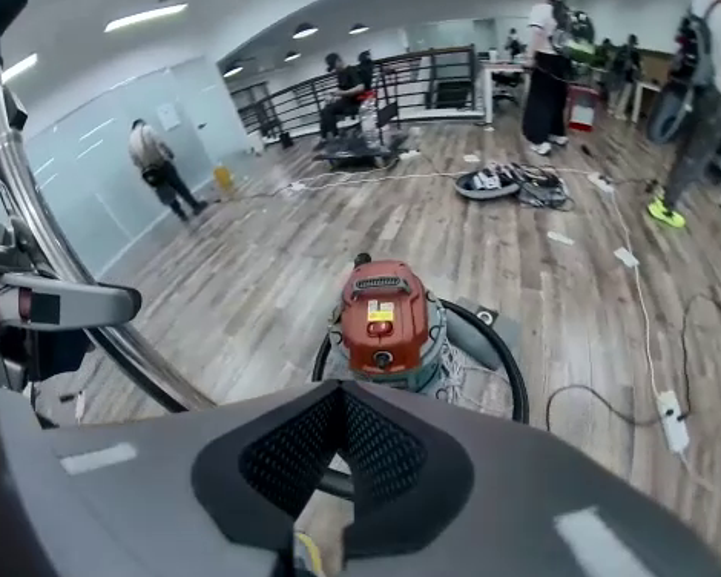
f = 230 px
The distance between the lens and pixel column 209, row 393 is 0.96 m.
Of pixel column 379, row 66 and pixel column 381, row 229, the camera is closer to pixel column 381, row 229.
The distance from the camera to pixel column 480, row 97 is 2.50 m.
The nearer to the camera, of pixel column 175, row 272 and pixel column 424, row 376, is pixel column 424, row 376.
